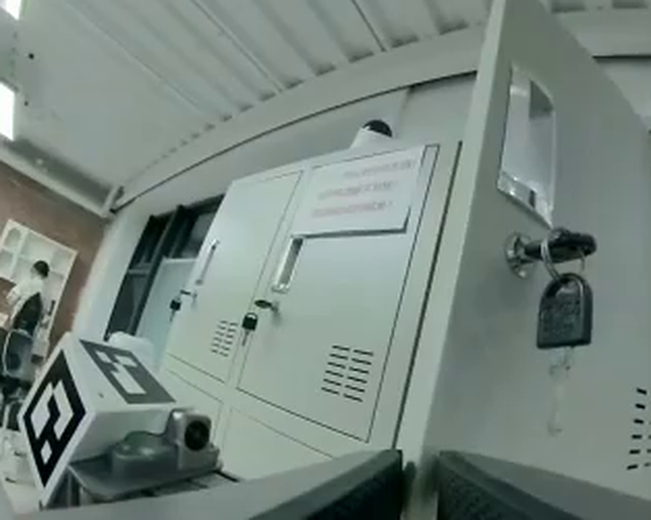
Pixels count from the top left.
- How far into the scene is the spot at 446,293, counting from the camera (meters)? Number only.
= 0.12
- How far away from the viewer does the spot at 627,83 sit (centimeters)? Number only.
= 70
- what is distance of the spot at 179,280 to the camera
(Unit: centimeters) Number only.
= 291
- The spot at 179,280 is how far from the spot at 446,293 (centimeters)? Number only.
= 312
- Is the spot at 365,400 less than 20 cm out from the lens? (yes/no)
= no
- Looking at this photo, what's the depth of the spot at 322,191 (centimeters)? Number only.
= 56
